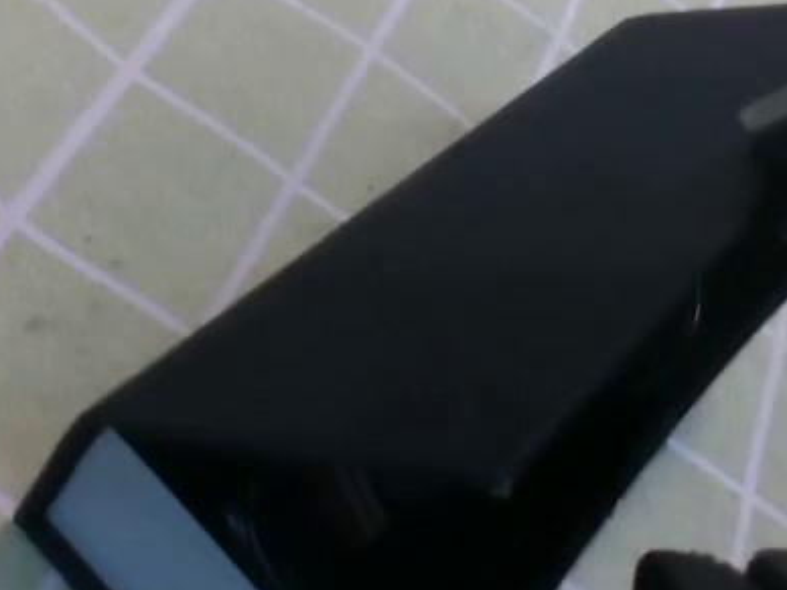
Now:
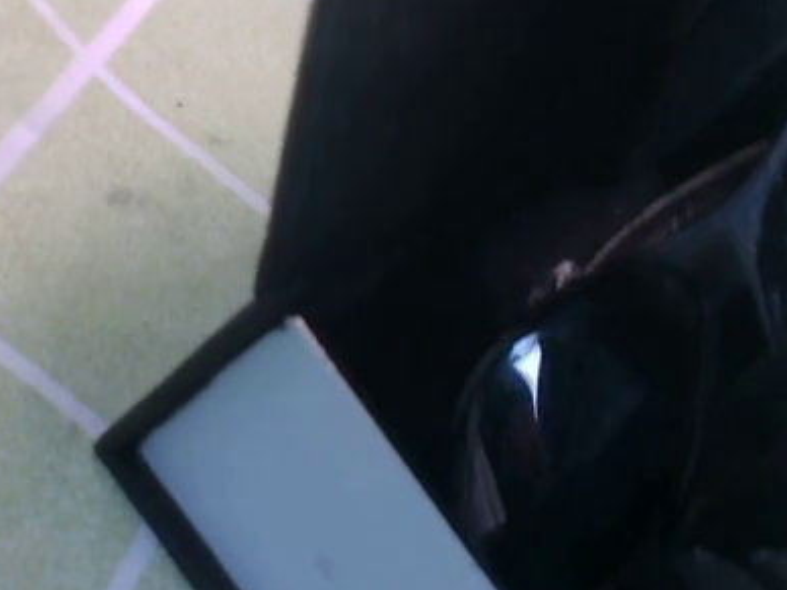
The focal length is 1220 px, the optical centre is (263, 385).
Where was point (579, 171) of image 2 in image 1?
moved
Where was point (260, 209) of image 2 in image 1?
[153, 316]
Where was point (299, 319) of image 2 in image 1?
[107, 432]
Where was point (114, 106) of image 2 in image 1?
[32, 251]
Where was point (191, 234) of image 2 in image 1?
[96, 345]
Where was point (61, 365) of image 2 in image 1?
out of view
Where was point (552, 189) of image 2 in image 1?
moved
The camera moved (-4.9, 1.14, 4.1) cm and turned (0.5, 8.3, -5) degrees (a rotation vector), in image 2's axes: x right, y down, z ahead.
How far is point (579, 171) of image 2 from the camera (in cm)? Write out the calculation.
Match in image 1: it moved, so can't triangulate
Depth ≈ 16.4 cm
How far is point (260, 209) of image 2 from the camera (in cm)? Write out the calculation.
Match in image 1: (153, 316)
Lens distortion: small
Without the rotation = (153, 316) rotated by (-0.5, -8.3, 5) degrees = (-22, 308)
Parallax in x = -22 - 260 = -282 px
Pixels from centre = -22 - 263 = -285 px
Depth = (focal length · move right - pixels from centre · move ahead) / parallax = (1220 · (-4.9) - (-285) · 4.1) / (-282) = (-5978 - (-1168.5)) / (-282) = -4809.5 / (-282) = 17.1 cm
